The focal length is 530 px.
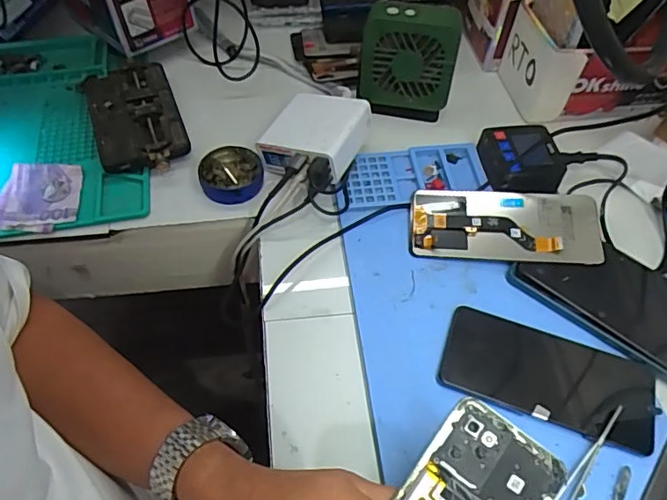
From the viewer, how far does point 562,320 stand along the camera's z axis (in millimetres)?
431

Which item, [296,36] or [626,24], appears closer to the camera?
[626,24]

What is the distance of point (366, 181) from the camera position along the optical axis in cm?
50.0

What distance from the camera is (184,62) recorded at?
2.040 ft

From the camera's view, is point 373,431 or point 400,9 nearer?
point 373,431

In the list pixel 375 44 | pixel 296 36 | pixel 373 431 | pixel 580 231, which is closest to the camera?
pixel 373 431

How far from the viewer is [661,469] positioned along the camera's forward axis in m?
0.368

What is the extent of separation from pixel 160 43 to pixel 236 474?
49.6cm

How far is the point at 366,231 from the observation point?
0.476 meters

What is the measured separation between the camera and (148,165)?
513 mm

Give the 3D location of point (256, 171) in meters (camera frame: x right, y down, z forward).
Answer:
(-0.076, -0.078, 0.517)

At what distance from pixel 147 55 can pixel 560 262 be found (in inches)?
19.93

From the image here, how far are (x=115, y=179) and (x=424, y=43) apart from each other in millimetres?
326

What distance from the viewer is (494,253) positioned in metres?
0.456

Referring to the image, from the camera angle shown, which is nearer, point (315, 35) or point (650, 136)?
point (650, 136)

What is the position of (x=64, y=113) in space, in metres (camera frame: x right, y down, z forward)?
(-0.289, -0.146, 0.564)

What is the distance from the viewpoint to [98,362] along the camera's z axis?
0.387m

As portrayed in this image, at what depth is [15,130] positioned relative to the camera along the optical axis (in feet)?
1.820

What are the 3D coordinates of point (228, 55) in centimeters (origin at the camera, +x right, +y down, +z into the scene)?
(-12.6, -23.3, 63.1)

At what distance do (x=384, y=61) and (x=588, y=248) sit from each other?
261mm

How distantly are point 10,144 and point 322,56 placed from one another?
34.9cm

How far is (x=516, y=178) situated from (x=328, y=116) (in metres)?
0.185

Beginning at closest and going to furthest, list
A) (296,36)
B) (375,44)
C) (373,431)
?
(373,431)
(375,44)
(296,36)
